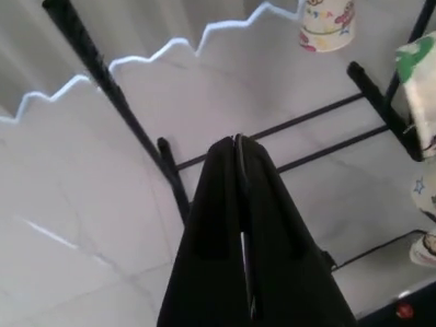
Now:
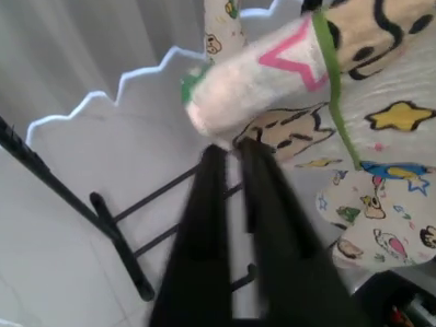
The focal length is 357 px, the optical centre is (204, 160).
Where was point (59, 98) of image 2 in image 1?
[143, 40]
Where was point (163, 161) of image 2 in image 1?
[234, 119]
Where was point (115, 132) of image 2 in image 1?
[191, 83]
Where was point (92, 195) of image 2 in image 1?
[160, 140]
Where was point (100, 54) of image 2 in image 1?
[190, 0]
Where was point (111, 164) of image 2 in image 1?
[182, 113]
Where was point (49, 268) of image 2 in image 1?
[111, 200]
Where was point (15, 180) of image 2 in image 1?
[92, 114]
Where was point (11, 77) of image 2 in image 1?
[102, 12]
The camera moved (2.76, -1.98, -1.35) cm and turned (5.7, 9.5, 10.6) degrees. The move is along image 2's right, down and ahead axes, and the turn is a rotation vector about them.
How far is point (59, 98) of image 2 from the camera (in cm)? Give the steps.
Same point in image 1: (143, 40)
Lens distortion: small
With the camera's turn undone = (143, 40) rotated by (-5.7, -9.5, -10.6) degrees = (64, 92)
Shift in y = 92 − 98 = -6 px, too small to triangulate
Depth by eye ≈ 139.3 cm
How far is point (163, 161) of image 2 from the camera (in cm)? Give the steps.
Same point in image 1: (234, 119)
Lens distortion: small
With the camera's turn undone = (234, 119) rotated by (-5.7, -9.5, -10.6) degrees = (170, 155)
Shift in x = 170 − 163 = 7 px, too small to triangulate
Depth by eye ≈ 129.1 cm
